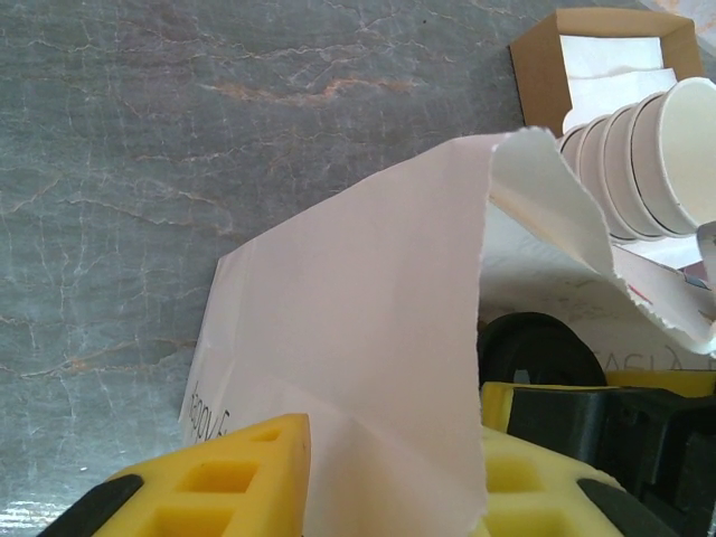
A straight line from point <521, 319> to the brown box near <537, 56> would be 29.7 centimeters long.
Seen from the camera, the brown box near <537, 56> lies at a depth of 40.2 centimeters.
The depth of point <158, 254> is 28.7 centimeters.
In the depth comparison of point <521, 319> and point <458, 95>, the closer one is point <521, 319>.
Relative to the camera, point <628, 459> sits at a depth of 13.7 centimeters.
In camera coordinates, point <128, 142> has a depth of 28.4 centimeters.
The z-distance from the camera to point <21, 177> is 25.9 centimeters.
